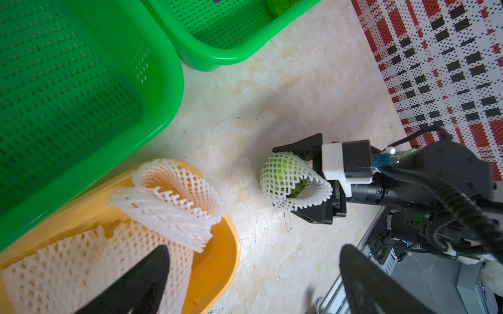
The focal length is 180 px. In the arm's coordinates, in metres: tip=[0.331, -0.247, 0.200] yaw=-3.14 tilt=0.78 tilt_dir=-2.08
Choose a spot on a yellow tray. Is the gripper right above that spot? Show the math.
Yellow tray: pixel (105, 217)
Spot straight below the gripper: (213, 226)
Error right in the image ≈ -0.108 m
Error up in the image ≈ 0.003 m
Image right, in the arm's axes = (cos(yaw), sin(yaw)) = (cos(-3.14), sin(-3.14)) = (-1.000, -0.002)
Image up, in the arm's axes = (-sin(yaw), cos(yaw)) = (0.002, -1.000)
Move = error right × image right + error up × image up = -0.108 × (-1.000, -0.002) + 0.003 × (0.002, -1.000) = (0.108, -0.003) m
New position = tip + move = (0.331, -0.247) + (0.108, -0.003) = (0.439, -0.250) m
Distance to move = √(0.108² + (-0.003)²) = 0.108 m
Lined up (within 0.02 m)? 0.108 ≥ 0.02, so no
